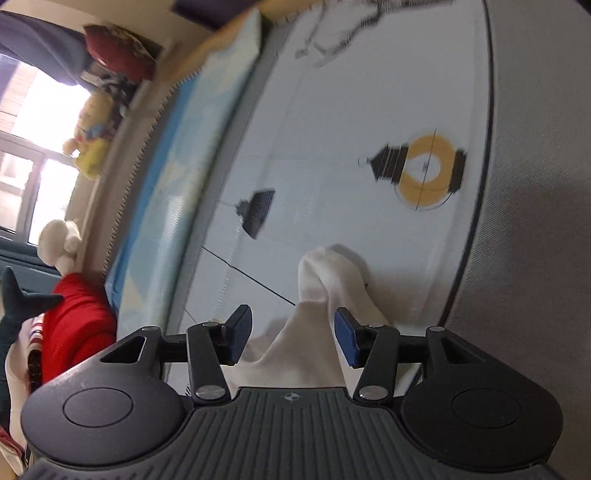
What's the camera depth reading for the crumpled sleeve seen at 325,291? approx. 169 millimeters
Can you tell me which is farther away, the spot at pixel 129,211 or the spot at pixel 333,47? the spot at pixel 129,211
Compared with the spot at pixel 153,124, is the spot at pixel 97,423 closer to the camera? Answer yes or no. yes
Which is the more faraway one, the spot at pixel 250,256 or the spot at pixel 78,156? the spot at pixel 78,156
